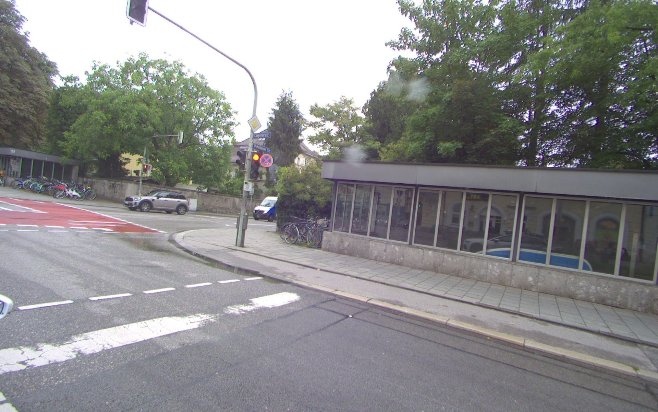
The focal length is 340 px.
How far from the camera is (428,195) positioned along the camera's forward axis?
1402cm

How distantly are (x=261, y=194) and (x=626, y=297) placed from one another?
47522mm

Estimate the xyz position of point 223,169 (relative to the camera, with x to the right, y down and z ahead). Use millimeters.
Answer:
(-10280, -4266, 32441)

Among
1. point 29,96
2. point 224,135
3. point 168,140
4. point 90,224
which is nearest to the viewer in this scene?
point 90,224

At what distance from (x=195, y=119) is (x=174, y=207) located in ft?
35.5

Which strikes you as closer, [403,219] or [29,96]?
[403,219]

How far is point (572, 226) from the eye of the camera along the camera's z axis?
11567 millimetres

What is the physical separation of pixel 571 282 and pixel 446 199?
19.6ft

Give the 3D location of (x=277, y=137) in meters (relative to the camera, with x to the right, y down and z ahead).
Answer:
(-7.39, -10.39, 46.91)

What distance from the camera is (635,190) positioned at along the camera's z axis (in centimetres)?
734

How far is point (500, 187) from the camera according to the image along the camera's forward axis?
871 cm

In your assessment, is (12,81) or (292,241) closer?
(292,241)

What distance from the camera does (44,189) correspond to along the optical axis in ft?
81.4

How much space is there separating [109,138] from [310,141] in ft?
53.2

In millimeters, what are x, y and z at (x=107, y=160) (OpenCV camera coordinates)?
(-20184, -4737, 30549)

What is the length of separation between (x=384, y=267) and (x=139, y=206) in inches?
751

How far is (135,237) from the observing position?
10710 mm

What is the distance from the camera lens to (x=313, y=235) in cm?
1253

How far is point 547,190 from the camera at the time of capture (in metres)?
8.17

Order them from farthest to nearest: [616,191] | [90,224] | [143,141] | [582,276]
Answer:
1. [143,141]
2. [90,224]
3. [582,276]
4. [616,191]

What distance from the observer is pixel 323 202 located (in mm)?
16621

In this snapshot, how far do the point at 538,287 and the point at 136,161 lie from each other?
42.2 meters

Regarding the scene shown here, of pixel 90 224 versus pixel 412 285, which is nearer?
pixel 412 285
